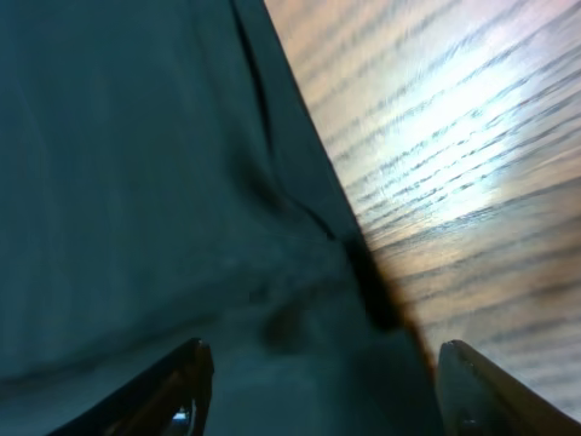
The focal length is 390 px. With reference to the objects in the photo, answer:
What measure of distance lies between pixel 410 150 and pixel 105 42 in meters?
0.146

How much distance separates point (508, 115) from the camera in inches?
4.03

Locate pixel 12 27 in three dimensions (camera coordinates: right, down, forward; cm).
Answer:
(-14.4, -10.0, 21.6)

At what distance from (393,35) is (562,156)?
59mm

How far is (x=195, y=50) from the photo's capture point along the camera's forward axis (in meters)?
0.155

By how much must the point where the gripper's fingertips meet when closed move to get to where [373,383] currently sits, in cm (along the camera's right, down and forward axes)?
(2.1, 2.3, 4.0)

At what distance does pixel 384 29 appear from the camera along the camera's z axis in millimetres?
117

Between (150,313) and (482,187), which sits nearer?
(482,187)

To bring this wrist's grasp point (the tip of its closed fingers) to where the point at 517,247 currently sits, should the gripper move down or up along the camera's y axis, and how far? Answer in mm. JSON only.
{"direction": "up", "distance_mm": 26}

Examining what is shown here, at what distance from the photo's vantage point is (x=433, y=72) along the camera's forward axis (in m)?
0.111

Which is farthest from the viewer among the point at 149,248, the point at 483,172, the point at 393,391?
the point at 149,248

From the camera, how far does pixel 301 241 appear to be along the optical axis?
0.142m

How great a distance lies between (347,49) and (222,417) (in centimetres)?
15.7

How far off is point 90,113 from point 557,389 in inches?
8.47

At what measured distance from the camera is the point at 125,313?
0.198 metres

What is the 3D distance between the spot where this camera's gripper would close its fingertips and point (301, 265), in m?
0.052

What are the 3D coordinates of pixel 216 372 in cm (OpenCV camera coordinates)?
(-3.2, 6.7, 17.3)

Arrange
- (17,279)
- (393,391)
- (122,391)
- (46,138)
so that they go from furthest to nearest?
(17,279)
(46,138)
(393,391)
(122,391)

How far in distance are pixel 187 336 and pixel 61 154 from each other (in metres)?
0.114

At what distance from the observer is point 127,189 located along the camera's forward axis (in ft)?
0.609

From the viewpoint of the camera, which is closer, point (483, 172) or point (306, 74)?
point (483, 172)

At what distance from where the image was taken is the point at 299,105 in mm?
135

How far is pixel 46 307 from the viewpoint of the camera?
0.768 feet

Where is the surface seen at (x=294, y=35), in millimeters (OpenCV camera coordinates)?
(2, -62, 133)

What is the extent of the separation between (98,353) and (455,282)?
0.616 ft

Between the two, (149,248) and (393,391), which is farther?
(149,248)

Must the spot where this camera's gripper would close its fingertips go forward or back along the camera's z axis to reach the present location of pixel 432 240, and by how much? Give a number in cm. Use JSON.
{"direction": "forward", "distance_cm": 2.3}
